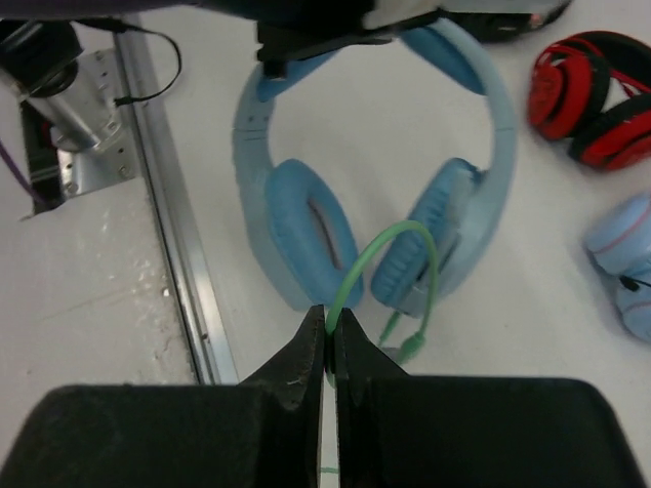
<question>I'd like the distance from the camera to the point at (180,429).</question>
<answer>Roughly 0.031 metres.</answer>
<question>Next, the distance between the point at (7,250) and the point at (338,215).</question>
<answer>Estimated: 0.376 metres.</answer>
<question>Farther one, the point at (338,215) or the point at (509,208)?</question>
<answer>The more distant is the point at (509,208).</answer>
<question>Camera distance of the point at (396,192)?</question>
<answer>Estimated at 0.455 metres.</answer>
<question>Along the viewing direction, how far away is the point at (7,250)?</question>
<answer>The point at (7,250) sits about 0.438 metres away.</answer>
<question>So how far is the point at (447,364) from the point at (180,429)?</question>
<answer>Straight line: 0.396 metres.</answer>
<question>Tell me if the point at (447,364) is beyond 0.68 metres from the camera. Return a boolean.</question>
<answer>false</answer>
